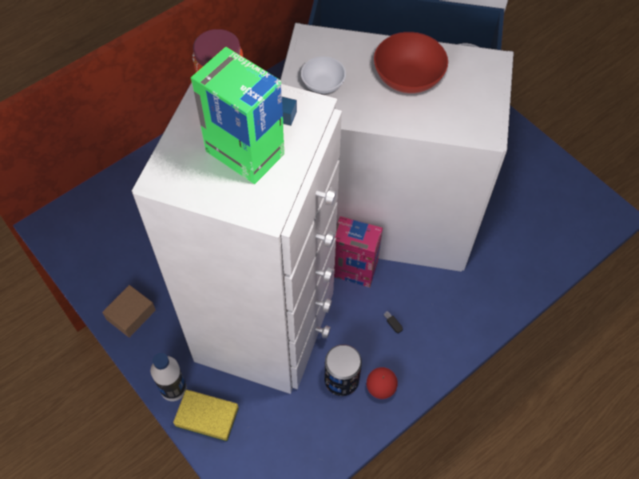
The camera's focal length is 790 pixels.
Prompt: Could you work out the distance between the sponge at 206,415 and the bottle at 168,377 (m)?
Response: 0.13m.

Prompt: Work out how far the bottle at 168,377 is from the camera's viewpoint. Report lengths in m.
Response: 1.53m.

Prompt: Estimate the camera's range to the box at 240,114. Report lengths in m.
Response: 0.99m.

Prompt: If I drew a straight line from the surface at 23,305 to the can at 343,370, how long would it be (m)?
Response: 1.29m.

Prompt: The sponge at 206,415 — depth (m)?
Response: 1.59m.

